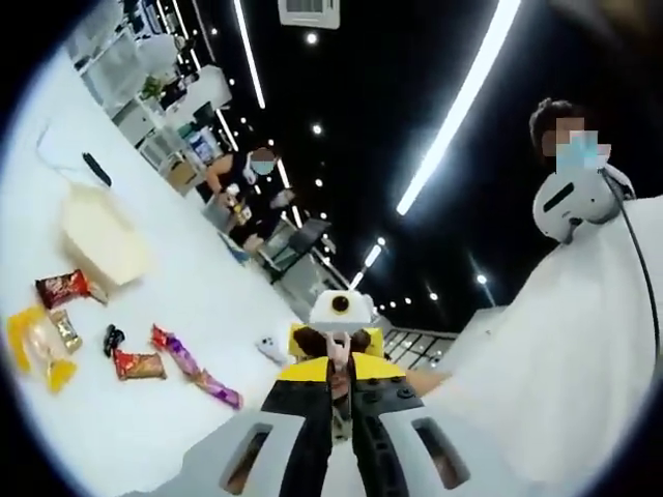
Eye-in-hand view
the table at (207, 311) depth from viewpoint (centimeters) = 45.1
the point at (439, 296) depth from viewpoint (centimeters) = 410.3
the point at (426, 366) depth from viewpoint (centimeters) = 370.1
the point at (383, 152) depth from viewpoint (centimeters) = 298.5
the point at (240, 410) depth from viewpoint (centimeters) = 26.4
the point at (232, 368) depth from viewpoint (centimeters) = 35.9
